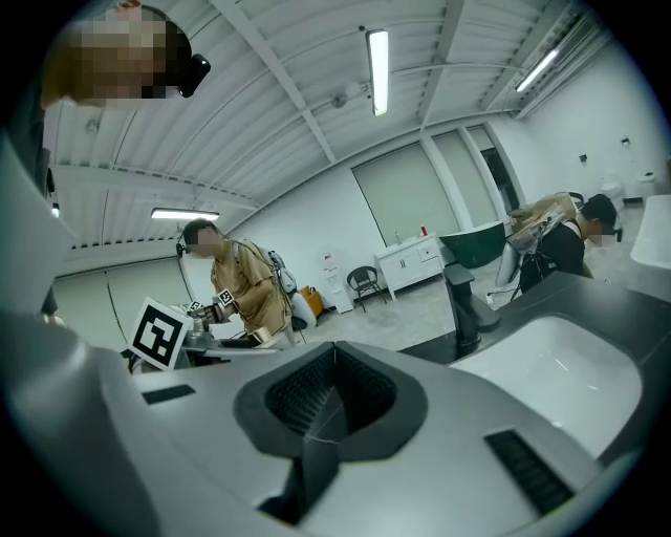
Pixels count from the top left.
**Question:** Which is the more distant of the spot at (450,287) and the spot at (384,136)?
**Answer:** The spot at (384,136).

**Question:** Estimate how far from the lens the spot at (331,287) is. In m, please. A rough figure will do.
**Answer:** 2.8 meters.

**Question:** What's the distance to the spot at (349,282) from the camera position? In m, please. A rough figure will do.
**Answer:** 2.8 meters.

